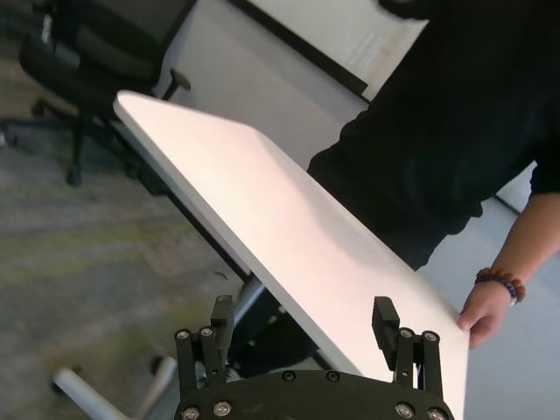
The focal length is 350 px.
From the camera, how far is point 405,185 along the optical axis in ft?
2.35

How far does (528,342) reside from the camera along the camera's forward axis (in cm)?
115.7

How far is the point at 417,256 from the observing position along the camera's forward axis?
80.5 centimetres

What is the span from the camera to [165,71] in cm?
184.9

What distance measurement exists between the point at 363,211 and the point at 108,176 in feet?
4.64

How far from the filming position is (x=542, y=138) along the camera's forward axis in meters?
0.62

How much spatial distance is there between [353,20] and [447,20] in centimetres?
80.3

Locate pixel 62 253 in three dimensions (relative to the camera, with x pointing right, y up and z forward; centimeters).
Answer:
(-76.7, -14.6, 120.6)

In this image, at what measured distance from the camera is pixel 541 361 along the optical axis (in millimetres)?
1149

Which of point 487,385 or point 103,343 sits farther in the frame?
point 487,385

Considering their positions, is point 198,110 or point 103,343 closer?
point 103,343

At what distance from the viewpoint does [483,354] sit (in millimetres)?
1229

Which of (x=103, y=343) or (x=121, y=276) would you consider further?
(x=121, y=276)

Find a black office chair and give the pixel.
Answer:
(88, 52)

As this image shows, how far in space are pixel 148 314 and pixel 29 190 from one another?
27.26 inches

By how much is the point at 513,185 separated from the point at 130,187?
1.66 metres

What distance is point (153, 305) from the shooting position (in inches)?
49.84

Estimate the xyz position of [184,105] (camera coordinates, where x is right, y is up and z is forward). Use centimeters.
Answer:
(-50.4, 55.9, 180.9)
